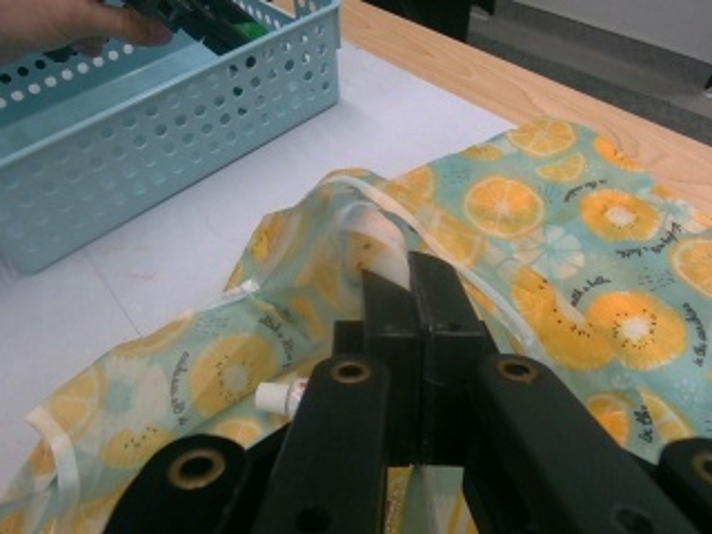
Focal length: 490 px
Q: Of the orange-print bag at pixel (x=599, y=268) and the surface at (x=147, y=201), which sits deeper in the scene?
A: The surface at (x=147, y=201)
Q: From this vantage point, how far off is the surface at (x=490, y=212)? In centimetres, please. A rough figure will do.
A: 31 centimetres
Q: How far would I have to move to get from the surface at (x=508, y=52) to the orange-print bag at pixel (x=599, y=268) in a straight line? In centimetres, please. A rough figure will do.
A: 157 centimetres
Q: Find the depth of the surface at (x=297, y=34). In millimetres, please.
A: 334 millimetres
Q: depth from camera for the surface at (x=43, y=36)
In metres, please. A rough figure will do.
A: 0.31 metres
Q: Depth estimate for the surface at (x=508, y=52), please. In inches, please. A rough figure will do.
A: 64 inches
